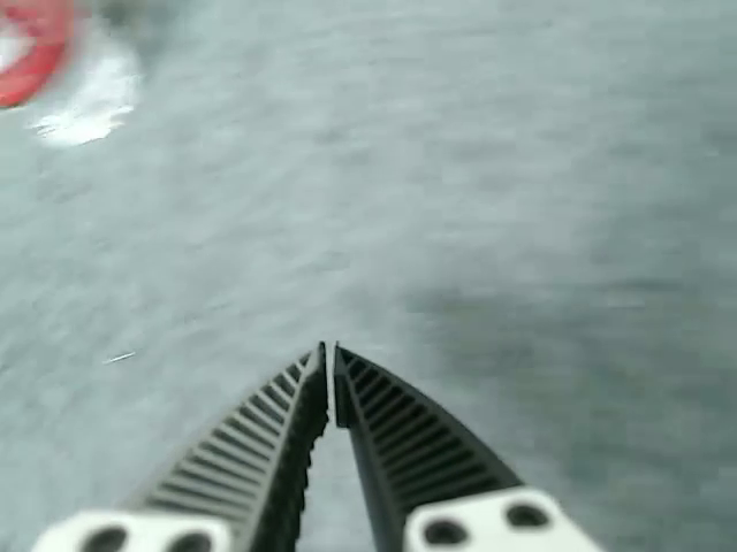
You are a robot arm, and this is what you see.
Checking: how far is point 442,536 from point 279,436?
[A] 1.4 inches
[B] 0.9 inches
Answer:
A
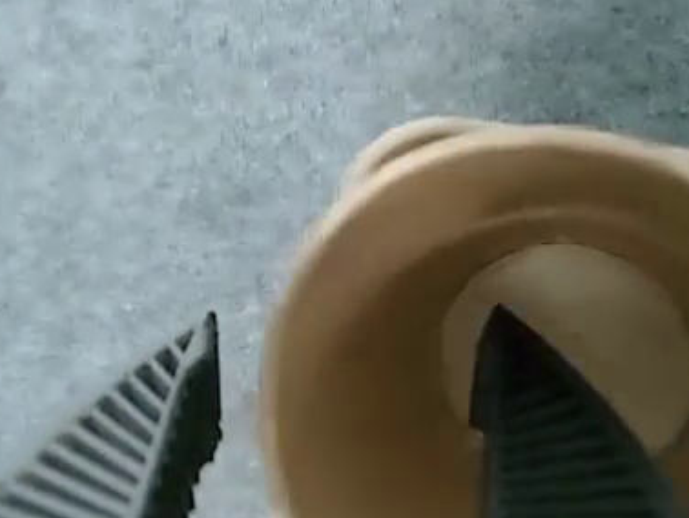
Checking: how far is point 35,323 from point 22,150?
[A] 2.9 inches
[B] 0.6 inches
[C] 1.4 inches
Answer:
A
